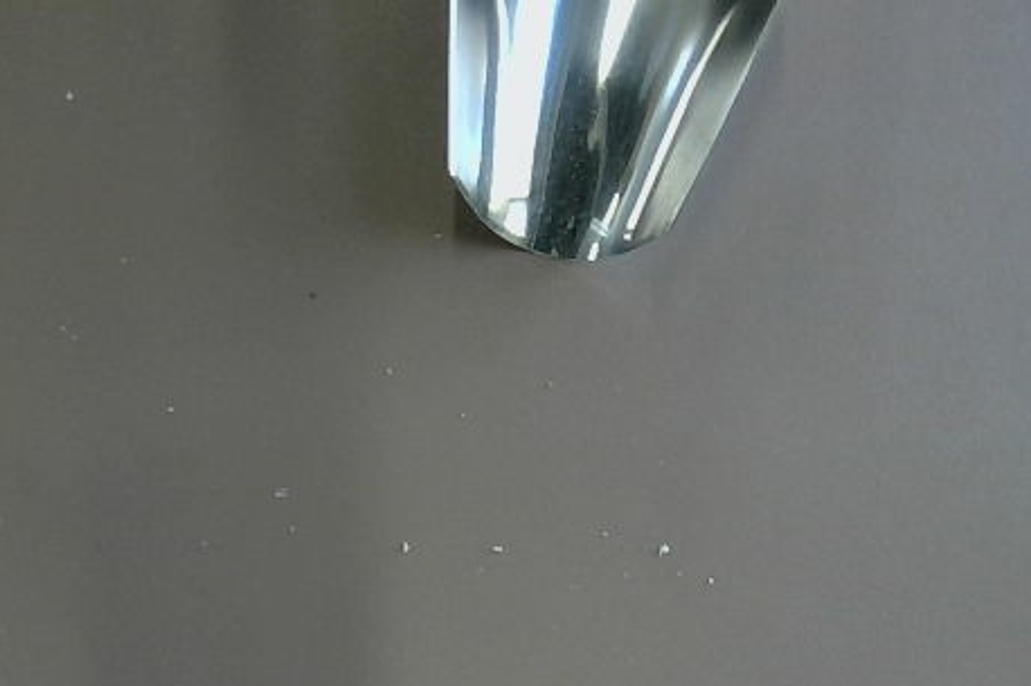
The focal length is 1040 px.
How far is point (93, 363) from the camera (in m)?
0.324
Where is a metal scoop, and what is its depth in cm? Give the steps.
Location: (604, 23)
Opposite edges: (452, 82), (740, 86)
Apparent size = √((740 − 452)² + (86 − 82)²) = 288 px
True size ≈ 8.1 cm
Depth = focal length × true size ÷ apparent size = 1040 × 8.1 ÷ 288 = 29.2 cm
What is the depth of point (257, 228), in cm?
32.3
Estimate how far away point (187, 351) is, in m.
0.324
